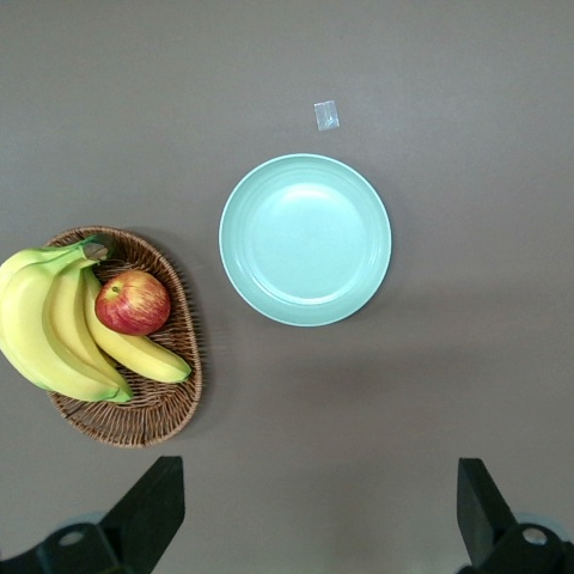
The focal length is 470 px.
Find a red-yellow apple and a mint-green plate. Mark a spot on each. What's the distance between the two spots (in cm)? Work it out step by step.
Red-yellow apple: at (130, 301), depth ~ 50.5 cm
Mint-green plate: at (304, 238), depth ~ 54.6 cm
Difference in the image plane ~ 20.0 cm
Depth difference = 54.6 - 50.5 = 4.1 cm
Distance = sqrt(difference in the image plane**2 + depth difference**2) = sqrt(20.0**2 + 4.1**2) = 20.4 cm
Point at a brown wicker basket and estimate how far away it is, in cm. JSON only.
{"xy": [158, 411], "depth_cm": 59.5}
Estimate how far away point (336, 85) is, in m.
0.517
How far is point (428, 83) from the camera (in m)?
0.512
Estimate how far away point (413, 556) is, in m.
0.629
